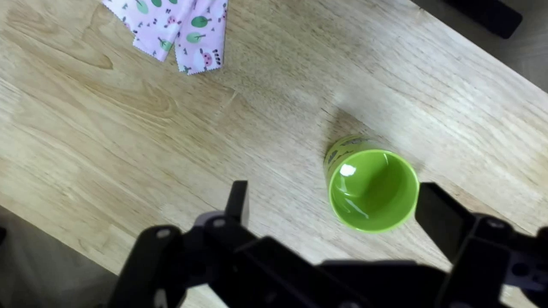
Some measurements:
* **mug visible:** True
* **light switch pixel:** Not visible
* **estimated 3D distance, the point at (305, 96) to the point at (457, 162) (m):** 0.20
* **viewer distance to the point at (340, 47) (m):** 0.36
